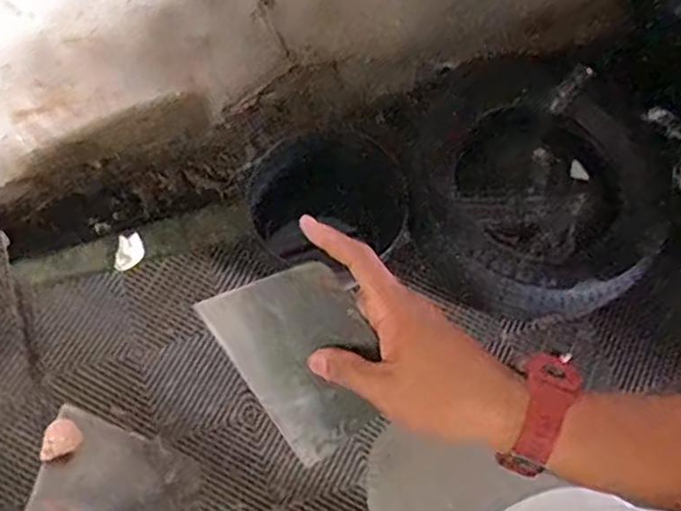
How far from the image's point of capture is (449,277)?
62.31 inches

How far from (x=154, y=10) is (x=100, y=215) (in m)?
0.675

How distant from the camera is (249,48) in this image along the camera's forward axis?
4.855 feet

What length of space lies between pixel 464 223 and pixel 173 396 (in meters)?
0.750

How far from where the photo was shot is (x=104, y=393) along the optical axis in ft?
4.770

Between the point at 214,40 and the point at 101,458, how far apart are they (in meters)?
1.168

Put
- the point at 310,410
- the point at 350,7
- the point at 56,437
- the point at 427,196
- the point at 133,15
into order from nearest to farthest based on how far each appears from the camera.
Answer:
the point at 56,437, the point at 310,410, the point at 133,15, the point at 350,7, the point at 427,196

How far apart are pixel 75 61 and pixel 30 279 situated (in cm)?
51.2

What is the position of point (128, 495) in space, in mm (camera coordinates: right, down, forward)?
(-129, 146, 405)

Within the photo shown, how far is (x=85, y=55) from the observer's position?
1326 mm

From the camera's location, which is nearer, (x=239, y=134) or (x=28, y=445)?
(x=28, y=445)

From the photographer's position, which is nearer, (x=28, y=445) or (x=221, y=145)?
(x=28, y=445)

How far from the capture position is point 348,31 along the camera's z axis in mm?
1508

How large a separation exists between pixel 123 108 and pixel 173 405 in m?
0.684

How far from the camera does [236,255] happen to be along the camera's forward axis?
157.8cm

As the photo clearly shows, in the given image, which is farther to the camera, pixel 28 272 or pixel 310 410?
pixel 28 272

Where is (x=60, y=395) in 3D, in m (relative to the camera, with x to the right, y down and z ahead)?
(-0.607, 0.304, 1.439)

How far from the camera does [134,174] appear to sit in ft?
5.711

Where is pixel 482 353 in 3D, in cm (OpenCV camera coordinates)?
(8.9, 6.2, 42.7)

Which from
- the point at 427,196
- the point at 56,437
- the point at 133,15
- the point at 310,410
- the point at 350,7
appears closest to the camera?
the point at 56,437

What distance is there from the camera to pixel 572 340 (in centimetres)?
148.8

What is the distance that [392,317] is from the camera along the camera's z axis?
17.16 inches

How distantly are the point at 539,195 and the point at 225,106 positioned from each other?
30.67 inches
